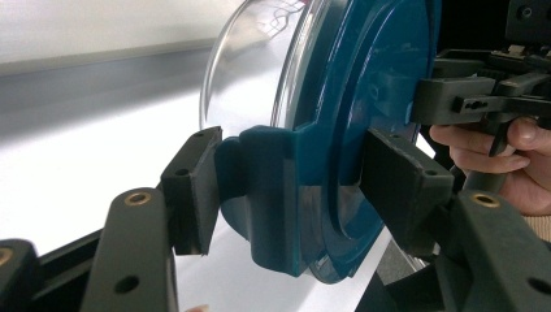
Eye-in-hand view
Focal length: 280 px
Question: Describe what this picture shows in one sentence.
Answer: Black gripper jaws hold a clear container with a teal lid tilted on its side above a white surface, with part of a person's hand visible at the right.

Question: distance from camera to the spot at (153,213) in centimetres? Format: JSON
Answer: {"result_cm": 7}

Question: For this image, is the camera closer to the spot at (448,89) or not, when compared with the spot at (415,217)? Format: JSON
Answer: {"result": false}

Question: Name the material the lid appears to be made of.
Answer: Plastic

Question: Of the teal side latch seen at (260,195) and the spot at (133,18), which has the smaller depth? Format: JSON
Answer: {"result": "teal side latch seen at (260,195)"}

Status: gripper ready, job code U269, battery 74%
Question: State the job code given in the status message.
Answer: U269

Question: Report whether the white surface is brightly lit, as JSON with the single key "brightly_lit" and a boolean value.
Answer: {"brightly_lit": true}

